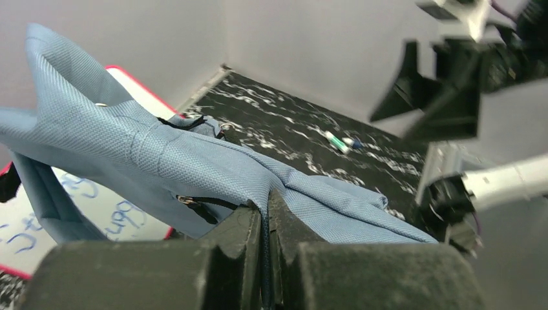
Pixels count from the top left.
Of the spot at pixel (335,106) and the spot at pixel (455,261), which sits deeper in the scene?
A) the spot at pixel (335,106)
B) the spot at pixel (455,261)
A
farther from camera: the spot at pixel (337,278) than the spot at pixel (240,13)?
A) Yes
B) No
B
The spot at pixel (190,166) is less than 30 centimeters from camera, true?
A) No
B) Yes
B
please estimate depth for the spot at pixel (325,151)
A) 126.6 centimeters
B) 50.2 centimeters
C) 201.2 centimeters
D) 79.7 centimeters
D
